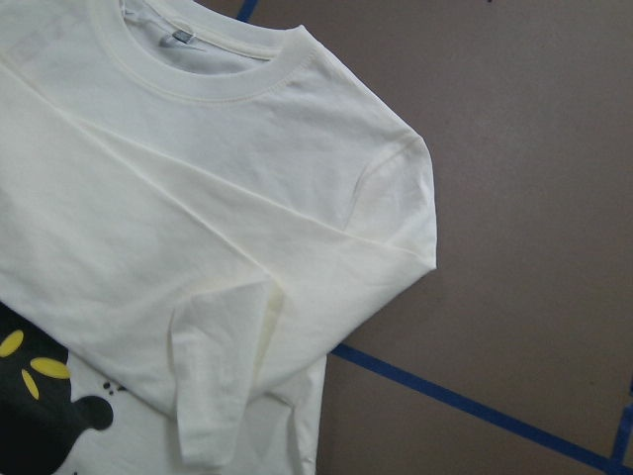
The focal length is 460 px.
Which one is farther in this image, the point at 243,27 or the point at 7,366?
the point at 243,27

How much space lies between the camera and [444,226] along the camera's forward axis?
361 mm

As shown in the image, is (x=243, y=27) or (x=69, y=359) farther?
(x=243, y=27)

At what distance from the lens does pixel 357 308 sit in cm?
33.8

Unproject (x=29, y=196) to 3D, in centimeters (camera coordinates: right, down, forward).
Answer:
(-21.6, -3.0, 34.2)

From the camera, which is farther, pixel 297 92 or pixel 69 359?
pixel 297 92

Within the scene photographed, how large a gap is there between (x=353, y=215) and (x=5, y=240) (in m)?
0.26

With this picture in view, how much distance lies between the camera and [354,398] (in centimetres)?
33.4

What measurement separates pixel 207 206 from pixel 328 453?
0.664 ft

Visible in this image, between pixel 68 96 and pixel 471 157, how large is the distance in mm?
324

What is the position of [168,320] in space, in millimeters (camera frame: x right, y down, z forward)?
(-109, 61, 333)

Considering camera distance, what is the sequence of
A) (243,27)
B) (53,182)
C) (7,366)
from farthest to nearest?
(243,27) > (53,182) > (7,366)

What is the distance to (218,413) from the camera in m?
0.32

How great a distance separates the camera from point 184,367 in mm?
327

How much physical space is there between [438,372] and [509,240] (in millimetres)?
117

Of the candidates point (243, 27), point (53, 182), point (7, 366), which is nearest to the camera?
point (7, 366)

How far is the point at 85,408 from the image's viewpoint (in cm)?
31.8

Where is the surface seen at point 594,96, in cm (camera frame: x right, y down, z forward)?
(23.5, -11.8, 38.6)

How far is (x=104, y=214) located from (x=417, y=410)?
0.901ft

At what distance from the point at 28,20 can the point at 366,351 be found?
378mm

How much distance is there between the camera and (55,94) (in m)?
0.36

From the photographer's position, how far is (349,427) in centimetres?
33.0

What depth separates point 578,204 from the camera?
1.208 feet
